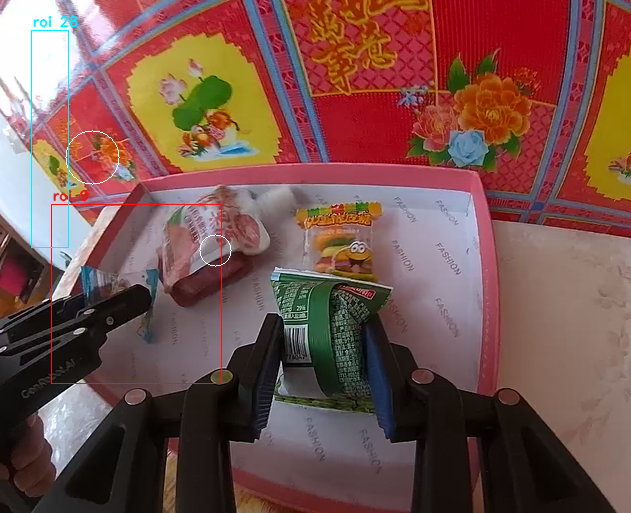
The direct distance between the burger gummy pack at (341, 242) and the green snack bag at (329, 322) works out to 56 mm.
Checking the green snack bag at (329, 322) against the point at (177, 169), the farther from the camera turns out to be the point at (177, 169).
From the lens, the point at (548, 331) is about 112 mm away.
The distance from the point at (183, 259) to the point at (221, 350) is 57 mm.
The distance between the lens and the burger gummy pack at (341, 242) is 150 mm.
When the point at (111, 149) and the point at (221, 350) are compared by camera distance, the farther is the point at (111, 149).
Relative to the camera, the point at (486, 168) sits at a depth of 139 mm.
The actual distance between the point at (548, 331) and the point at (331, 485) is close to 130 mm.
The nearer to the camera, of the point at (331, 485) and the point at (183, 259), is the point at (331, 485).
